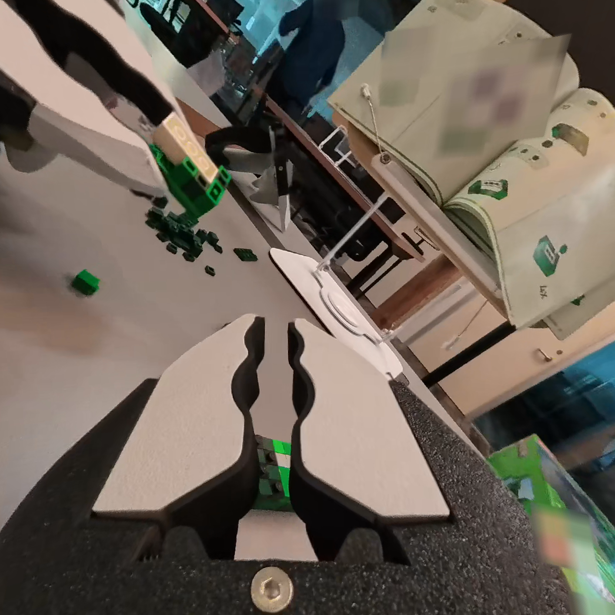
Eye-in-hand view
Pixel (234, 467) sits 6.6 cm from the camera.
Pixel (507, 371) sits 343.9 cm from the camera.
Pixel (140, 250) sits 25.1 cm from the camera.
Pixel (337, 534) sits 6.6 cm from the camera.
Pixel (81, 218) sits 22.7 cm from the camera.
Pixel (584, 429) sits 330.1 cm from the camera.
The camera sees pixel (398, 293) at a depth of 255.6 cm.
